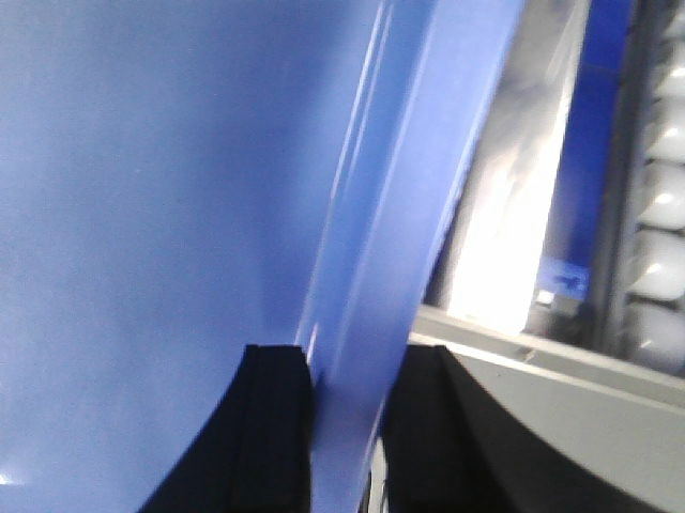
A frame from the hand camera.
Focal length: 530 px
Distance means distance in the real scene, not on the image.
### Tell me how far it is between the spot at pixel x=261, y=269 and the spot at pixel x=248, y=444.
Looks like 9.1 centimetres.

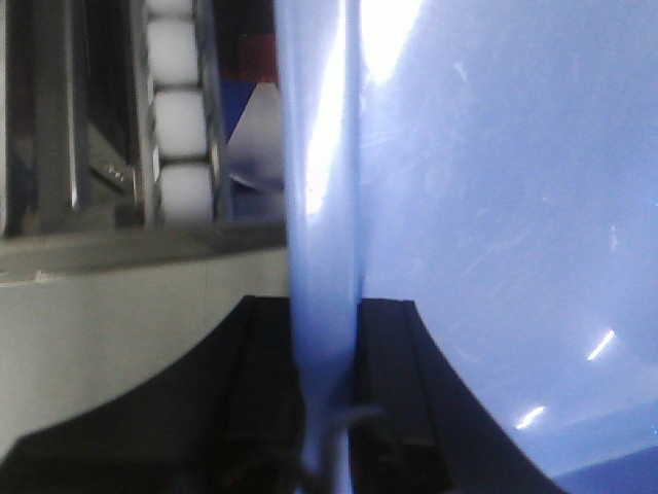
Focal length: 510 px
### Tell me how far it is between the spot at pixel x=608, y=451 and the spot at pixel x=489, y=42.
Looks like 19.0 centimetres.

